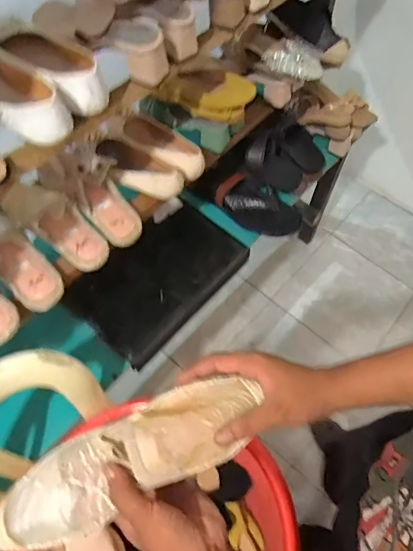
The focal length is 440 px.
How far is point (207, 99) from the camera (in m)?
0.801
